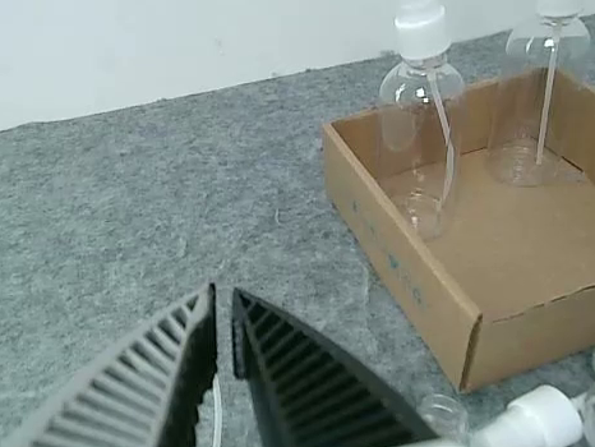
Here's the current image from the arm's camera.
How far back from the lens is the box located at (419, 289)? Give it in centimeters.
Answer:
26.4
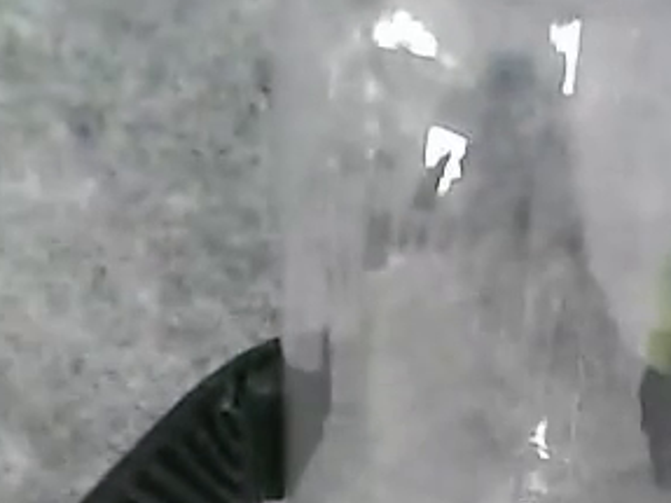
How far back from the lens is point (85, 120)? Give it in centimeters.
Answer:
12.7
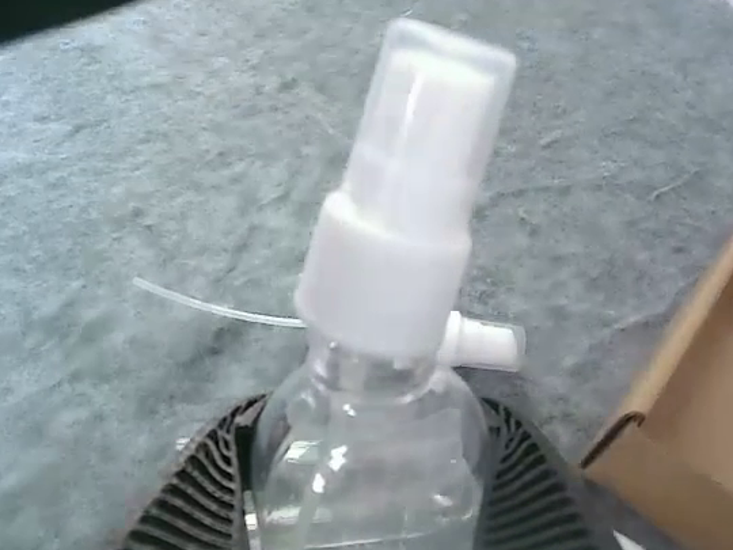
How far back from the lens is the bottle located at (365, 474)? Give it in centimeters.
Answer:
10.0
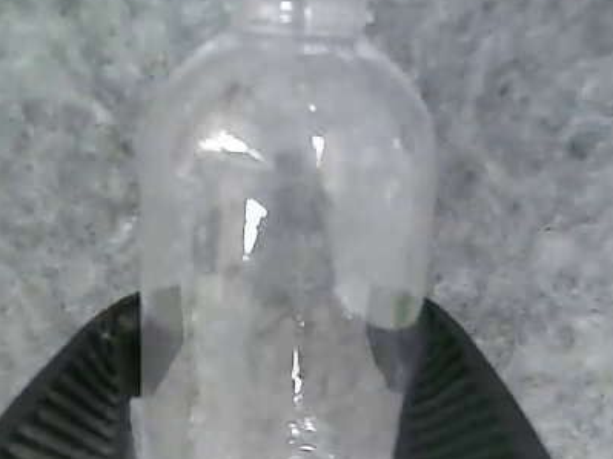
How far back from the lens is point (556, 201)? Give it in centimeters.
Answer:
14.0
